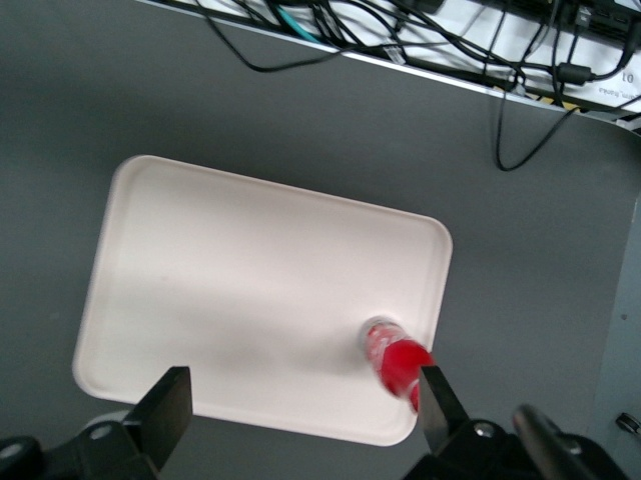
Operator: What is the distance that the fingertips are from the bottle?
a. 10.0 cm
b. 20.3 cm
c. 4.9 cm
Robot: b.
